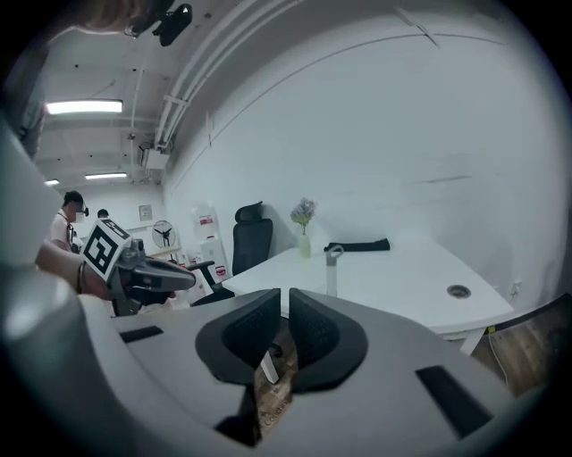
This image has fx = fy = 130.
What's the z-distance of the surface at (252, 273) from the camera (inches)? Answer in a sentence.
The estimated depth of the surface at (252, 273) from the camera is 23.8 inches.
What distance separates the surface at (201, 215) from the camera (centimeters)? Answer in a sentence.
The camera sees the surface at (201, 215) at a depth of 149.9 centimeters.
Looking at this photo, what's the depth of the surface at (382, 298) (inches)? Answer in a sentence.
The range from the camera to the surface at (382, 298) is 10.9 inches.
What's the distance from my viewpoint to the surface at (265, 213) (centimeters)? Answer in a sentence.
Measured from the camera, the surface at (265, 213) is 111.8 centimeters away.
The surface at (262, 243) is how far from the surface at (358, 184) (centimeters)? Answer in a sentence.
The surface at (262, 243) lies at a distance from the surface at (358, 184) of about 75.0 centimeters.
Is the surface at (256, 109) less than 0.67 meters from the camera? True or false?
false
